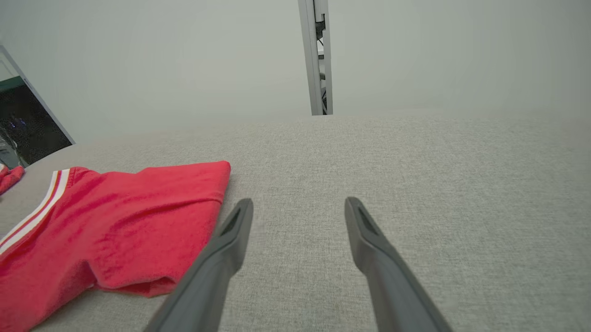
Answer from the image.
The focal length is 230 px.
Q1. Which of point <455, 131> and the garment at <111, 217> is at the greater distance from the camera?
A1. point <455, 131>

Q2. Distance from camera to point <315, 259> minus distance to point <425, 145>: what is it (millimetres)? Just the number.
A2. -102

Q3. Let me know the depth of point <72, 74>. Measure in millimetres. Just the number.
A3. 716

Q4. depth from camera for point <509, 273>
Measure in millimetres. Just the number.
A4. 148

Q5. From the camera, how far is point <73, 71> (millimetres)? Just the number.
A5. 712

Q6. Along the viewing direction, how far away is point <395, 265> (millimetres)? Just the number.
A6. 72

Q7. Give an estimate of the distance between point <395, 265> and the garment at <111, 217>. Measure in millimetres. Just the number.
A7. 227

